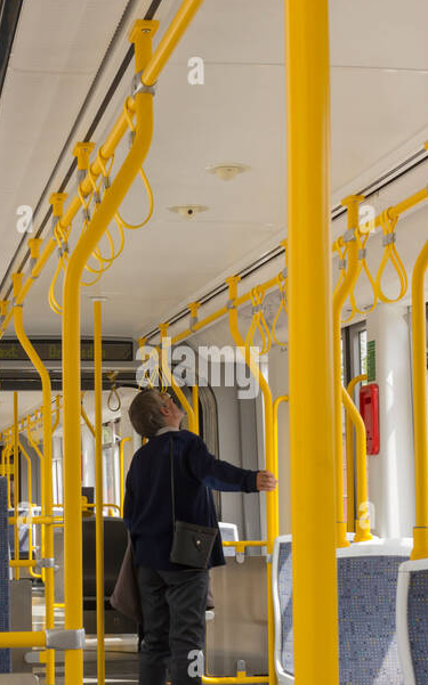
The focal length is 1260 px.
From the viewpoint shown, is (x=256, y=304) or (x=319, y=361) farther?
(x=256, y=304)

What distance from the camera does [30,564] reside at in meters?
5.58

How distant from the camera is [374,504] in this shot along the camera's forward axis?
7.95m

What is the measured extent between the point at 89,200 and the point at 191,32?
0.70m

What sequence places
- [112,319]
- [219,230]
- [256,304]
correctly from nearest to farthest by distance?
[256,304]
[219,230]
[112,319]

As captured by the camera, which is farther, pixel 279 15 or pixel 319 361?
pixel 279 15

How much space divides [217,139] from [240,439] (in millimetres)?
6675

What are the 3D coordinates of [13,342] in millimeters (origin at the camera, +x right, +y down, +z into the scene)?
(-2028, 3, 12765)

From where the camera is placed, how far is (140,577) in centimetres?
582

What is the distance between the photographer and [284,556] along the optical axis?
544cm

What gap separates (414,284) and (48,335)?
10239 mm

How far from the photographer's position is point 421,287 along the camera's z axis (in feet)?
9.73

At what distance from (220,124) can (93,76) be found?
103 cm

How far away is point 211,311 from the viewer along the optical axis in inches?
389

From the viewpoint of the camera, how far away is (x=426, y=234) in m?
6.71

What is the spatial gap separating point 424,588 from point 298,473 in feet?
8.83

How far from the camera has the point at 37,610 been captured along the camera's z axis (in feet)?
48.3

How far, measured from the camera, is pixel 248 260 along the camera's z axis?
8044mm

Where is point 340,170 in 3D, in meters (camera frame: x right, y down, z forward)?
(0.57, -0.77, 5.73)

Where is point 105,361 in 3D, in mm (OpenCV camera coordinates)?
(-1069, 194, 12460)

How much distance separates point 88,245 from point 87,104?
1.96 metres

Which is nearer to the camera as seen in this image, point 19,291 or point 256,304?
point 19,291

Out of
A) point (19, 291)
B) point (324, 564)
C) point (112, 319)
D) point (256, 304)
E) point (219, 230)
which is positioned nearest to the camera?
point (324, 564)
